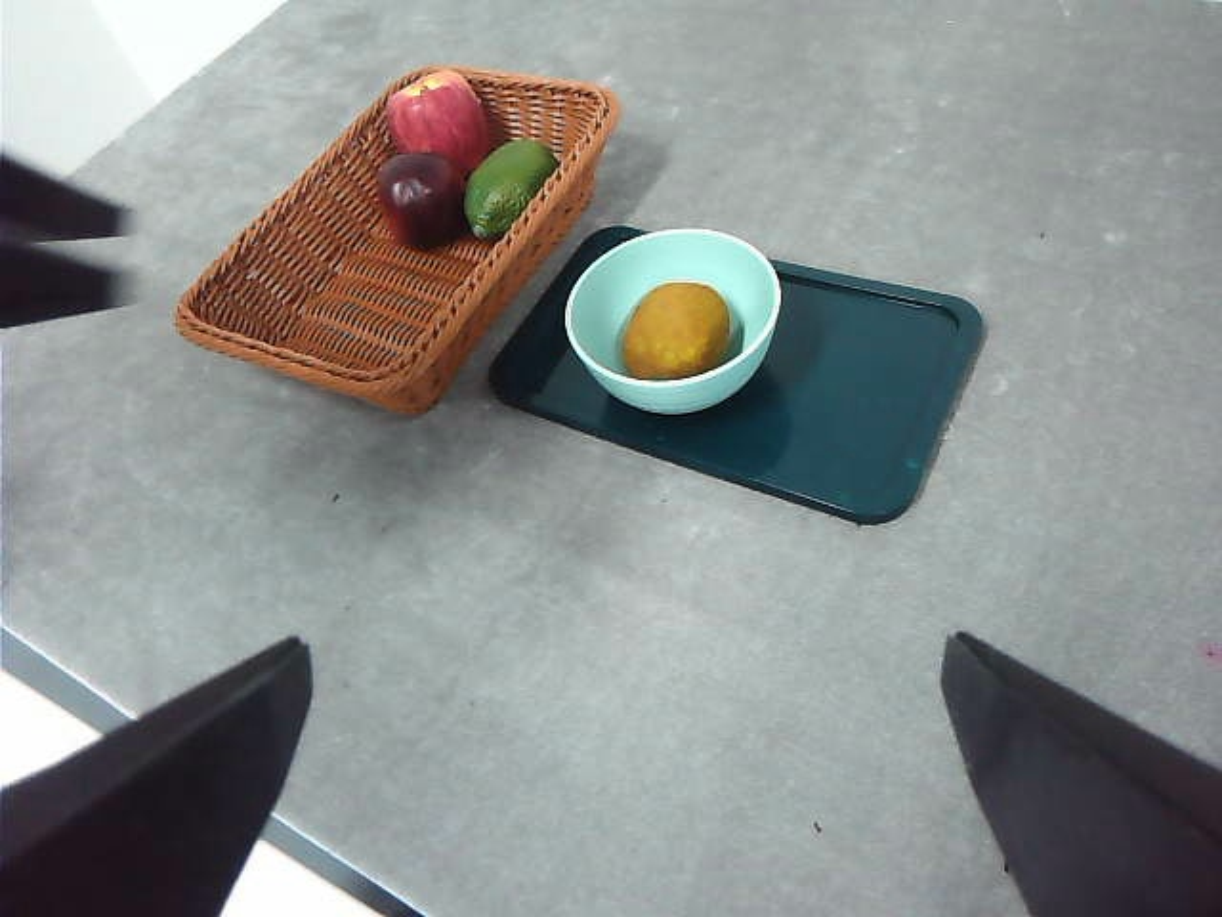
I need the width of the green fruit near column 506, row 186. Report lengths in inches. Around 1.6 inches.
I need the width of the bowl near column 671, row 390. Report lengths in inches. Around 4.5 inches.
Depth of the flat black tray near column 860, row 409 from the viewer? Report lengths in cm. Around 47.9 centimeters.
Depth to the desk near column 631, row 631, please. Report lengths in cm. Around 42.7 centimeters.
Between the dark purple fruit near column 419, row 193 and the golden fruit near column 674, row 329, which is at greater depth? The dark purple fruit.
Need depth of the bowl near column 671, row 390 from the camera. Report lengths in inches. Around 17.5 inches.
